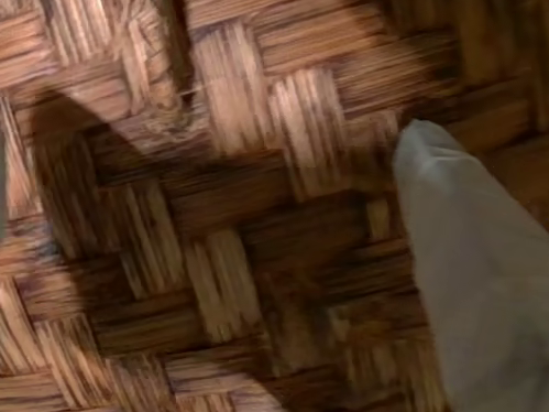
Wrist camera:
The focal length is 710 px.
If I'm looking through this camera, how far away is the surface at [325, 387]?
6.5 inches.
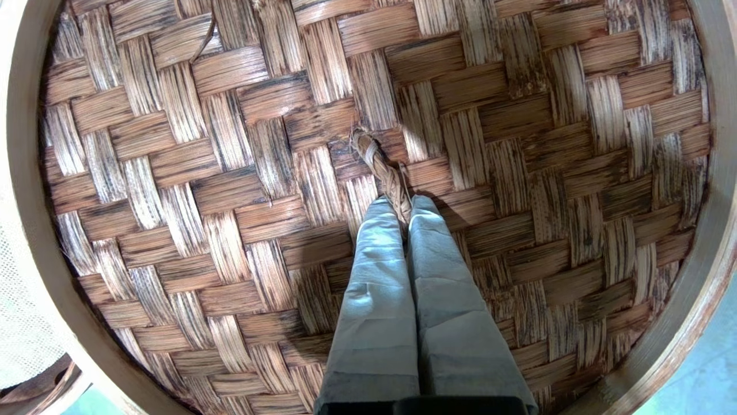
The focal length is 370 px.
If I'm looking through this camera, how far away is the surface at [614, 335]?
5.6 inches.
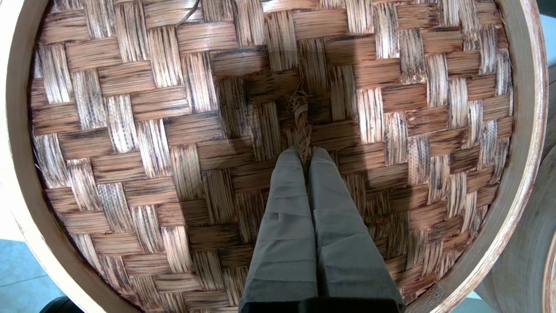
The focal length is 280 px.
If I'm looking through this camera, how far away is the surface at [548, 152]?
6.8 inches.
